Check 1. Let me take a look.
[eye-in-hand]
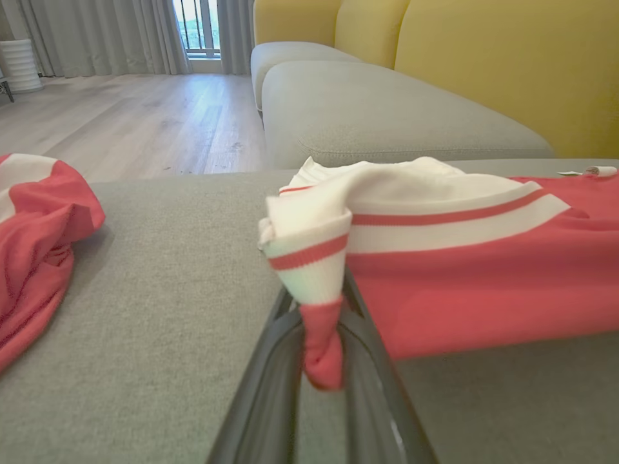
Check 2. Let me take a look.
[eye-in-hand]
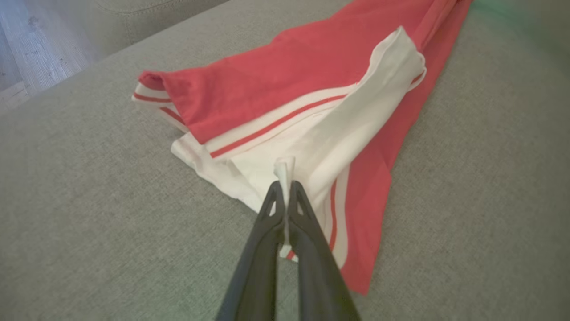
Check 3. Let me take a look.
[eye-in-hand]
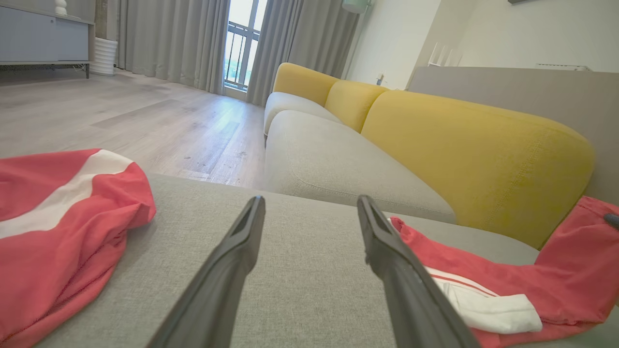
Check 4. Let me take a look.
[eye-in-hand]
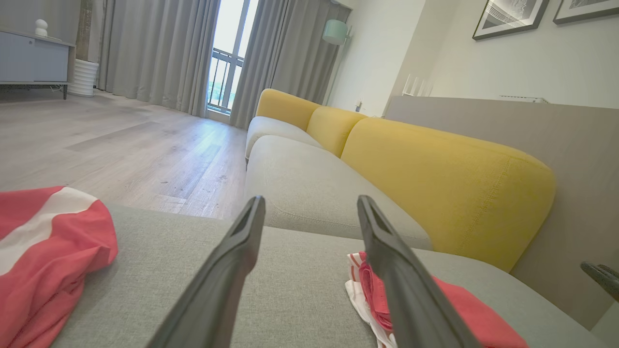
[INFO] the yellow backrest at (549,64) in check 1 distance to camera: 69 cm.
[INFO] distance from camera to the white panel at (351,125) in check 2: 12 cm.
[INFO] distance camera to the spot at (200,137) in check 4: 232 cm.
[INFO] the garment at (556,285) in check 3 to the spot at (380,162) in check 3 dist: 60 cm.
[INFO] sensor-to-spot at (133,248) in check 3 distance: 21 cm.
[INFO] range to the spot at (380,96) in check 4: 202 cm.
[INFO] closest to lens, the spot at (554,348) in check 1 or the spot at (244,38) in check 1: The spot at (554,348) in check 1.
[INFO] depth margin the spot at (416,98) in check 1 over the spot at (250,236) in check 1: 53 cm.
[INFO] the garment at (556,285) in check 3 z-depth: 32 cm.
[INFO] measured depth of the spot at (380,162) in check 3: 86 cm.
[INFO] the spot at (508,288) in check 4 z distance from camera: 48 cm.
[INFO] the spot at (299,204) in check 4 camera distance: 63 cm.
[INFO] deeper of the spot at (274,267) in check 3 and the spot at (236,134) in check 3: The spot at (236,134) in check 3.
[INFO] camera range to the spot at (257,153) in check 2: 13 cm.
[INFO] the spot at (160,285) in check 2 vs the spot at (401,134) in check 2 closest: The spot at (160,285) in check 2.
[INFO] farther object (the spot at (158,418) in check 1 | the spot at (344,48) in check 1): The spot at (344,48) in check 1.
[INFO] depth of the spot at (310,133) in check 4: 258 cm.
